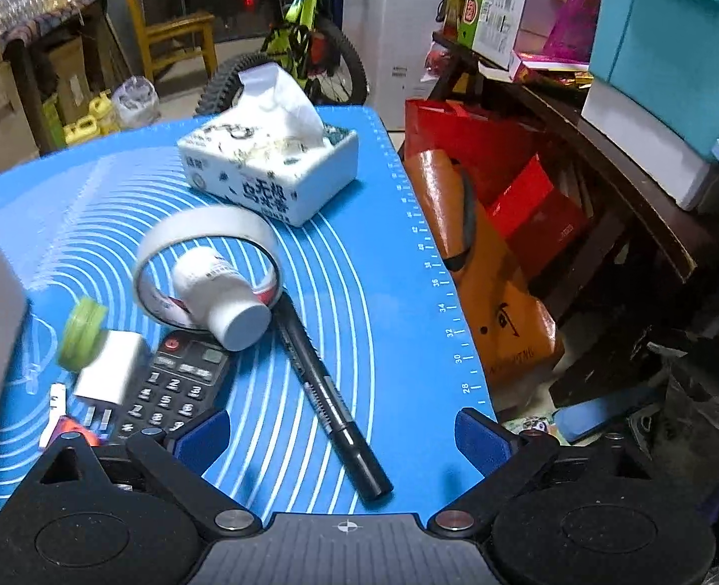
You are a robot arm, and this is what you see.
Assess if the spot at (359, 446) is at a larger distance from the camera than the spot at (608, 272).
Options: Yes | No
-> No
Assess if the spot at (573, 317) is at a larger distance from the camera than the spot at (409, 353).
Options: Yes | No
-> Yes
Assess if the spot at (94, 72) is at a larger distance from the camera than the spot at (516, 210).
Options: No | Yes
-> Yes
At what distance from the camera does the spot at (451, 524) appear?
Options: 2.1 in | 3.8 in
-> 2.1 in
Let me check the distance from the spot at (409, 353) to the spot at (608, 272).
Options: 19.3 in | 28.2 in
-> 19.3 in
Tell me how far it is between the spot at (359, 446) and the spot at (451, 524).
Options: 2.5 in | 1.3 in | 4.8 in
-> 4.8 in
